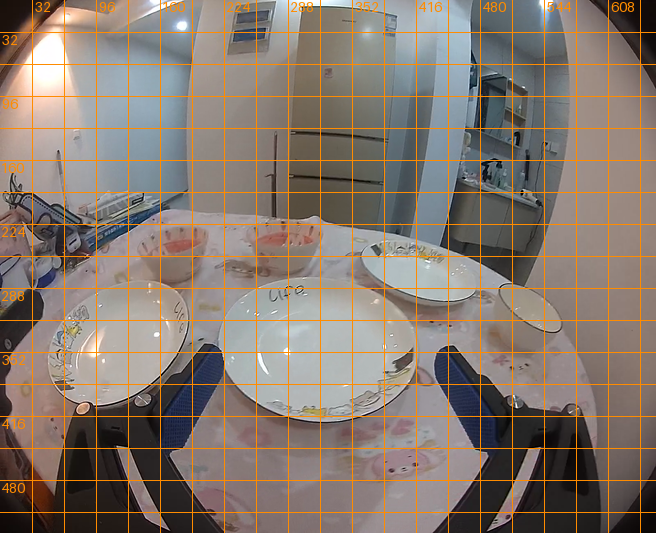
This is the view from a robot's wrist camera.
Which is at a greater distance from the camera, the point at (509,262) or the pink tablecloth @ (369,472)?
Of the point at (509,262) and the pink tablecloth @ (369,472), the more distant from the viewpoint is the point at (509,262).
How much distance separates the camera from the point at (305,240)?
The estimated depth of the point at (305,240) from the camera is 44.1cm.
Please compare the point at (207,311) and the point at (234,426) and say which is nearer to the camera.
When the point at (207,311) and the point at (234,426) are compared by distance to the camera, the closer is the point at (234,426).
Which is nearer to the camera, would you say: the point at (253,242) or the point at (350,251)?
In the comparison between the point at (253,242) and the point at (350,251), the closer to the camera is the point at (253,242).
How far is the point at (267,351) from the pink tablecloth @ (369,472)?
The distance of the point at (267,351) from the pink tablecloth @ (369,472) is about 15.6cm.
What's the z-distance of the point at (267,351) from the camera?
The point at (267,351) sits 24.9cm from the camera.
